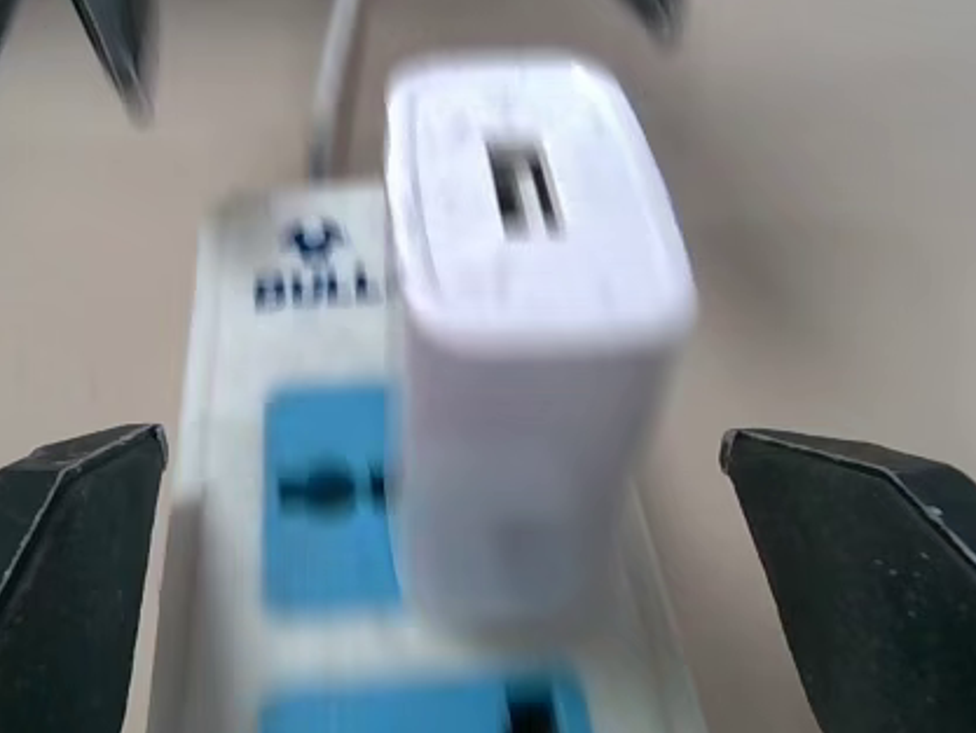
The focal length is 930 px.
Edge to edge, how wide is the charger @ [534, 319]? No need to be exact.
1 in
